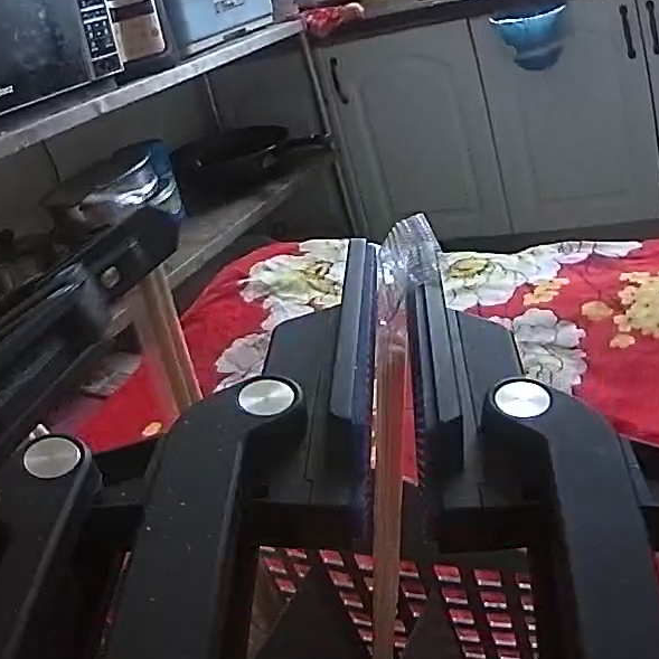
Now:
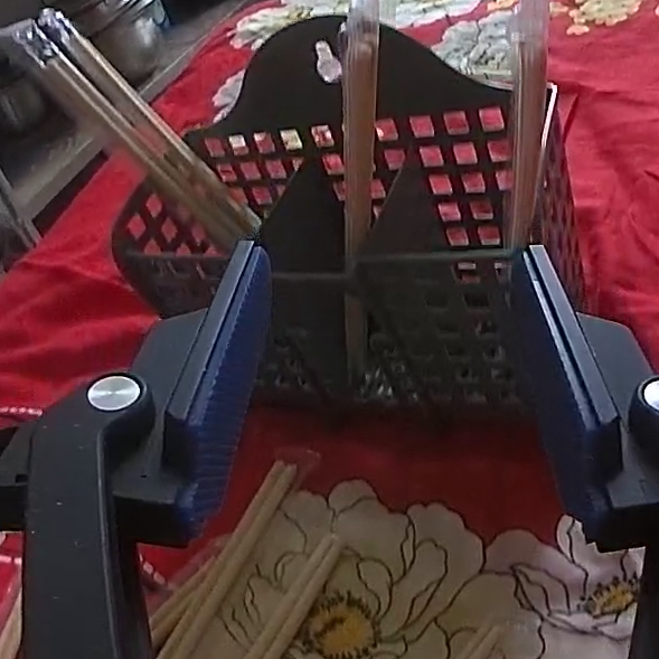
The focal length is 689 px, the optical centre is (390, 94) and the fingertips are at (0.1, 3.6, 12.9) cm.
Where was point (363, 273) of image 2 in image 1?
out of view
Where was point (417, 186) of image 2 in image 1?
[441, 628]
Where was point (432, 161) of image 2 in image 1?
[456, 600]
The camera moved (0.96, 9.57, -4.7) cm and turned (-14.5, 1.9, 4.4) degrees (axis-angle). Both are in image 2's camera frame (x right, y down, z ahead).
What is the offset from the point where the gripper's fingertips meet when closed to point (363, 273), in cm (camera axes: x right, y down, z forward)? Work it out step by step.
Same point in image 1: out of view, so can't triangulate
Depth ~ 22.4 cm
Right of the camera ~ -0.9 cm
Down from the camera ~ 6.0 cm
From the fingertips = (right, down, depth) - fingertips = (-0.9, 6.0, 22.4) - (0.1, 3.6, 12.9) = (-1.0, 2.4, 9.5) cm
Between the fingers? no
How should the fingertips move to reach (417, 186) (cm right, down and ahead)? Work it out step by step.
Same point in image 1: (441, 628)
Lens distortion: too large to triangulate
Depth ~ 27.7 cm
Right of the camera = (x - centre x) * depth / focal length = (417 - 390) * 27.7 / 689 = 1.1 cm
Down from the camera = (y - centre y) * depth / focal length = (186 - 94) * 27.7 / 689 = 3.7 cm
From the fingertips = (right, down, depth) - fingertips = (1.1, 3.7, 27.7) - (0.1, 3.6, 12.9) = (1.0, 0.1, 14.8) cm
Between the fingers? no
